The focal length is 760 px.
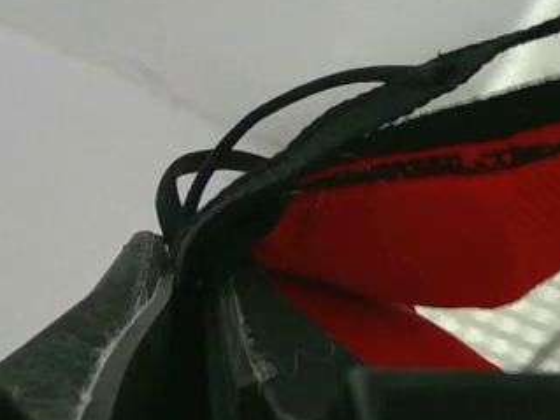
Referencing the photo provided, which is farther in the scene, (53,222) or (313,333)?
(53,222)

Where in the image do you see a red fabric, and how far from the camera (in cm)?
(499,202), 12.8 cm

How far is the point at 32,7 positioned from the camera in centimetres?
61.1

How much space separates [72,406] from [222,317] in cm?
3.8

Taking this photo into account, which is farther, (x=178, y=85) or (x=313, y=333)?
(x=178, y=85)

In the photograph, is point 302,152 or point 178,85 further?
point 178,85

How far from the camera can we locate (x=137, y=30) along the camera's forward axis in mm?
613

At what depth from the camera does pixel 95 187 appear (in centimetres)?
68.6

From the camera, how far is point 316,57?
590 millimetres

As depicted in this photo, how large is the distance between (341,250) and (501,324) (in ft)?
0.860

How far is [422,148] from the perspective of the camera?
123mm

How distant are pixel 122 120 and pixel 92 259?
0.439 feet

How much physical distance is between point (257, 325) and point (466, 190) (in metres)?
0.047

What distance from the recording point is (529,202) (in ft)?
0.423

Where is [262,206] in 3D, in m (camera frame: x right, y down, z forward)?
(-0.003, -0.001, 0.118)

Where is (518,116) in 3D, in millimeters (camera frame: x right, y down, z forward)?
(38, -15, 126)

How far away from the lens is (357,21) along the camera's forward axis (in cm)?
52.7

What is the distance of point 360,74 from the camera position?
599 mm
